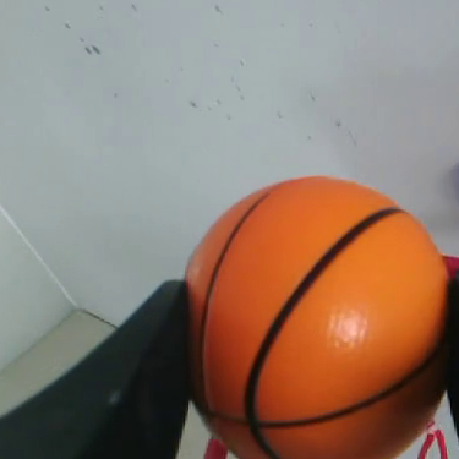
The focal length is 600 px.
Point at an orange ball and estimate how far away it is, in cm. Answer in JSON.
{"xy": [320, 283], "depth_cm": 9.6}
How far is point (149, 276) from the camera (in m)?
0.492
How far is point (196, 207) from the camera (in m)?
0.347
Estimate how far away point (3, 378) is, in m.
0.763
